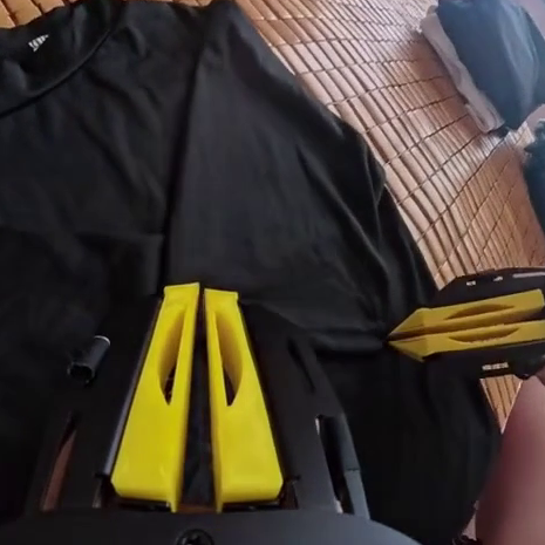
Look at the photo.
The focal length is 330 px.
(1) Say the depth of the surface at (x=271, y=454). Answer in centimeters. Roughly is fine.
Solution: 7 centimeters
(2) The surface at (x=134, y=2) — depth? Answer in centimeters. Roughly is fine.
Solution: 21 centimeters
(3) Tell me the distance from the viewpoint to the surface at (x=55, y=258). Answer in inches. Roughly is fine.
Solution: 6 inches
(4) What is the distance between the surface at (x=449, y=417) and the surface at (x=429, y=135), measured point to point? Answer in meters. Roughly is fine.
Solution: 0.36 meters
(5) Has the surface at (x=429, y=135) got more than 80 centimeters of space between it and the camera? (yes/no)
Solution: no
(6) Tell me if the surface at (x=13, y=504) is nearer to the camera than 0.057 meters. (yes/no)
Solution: no
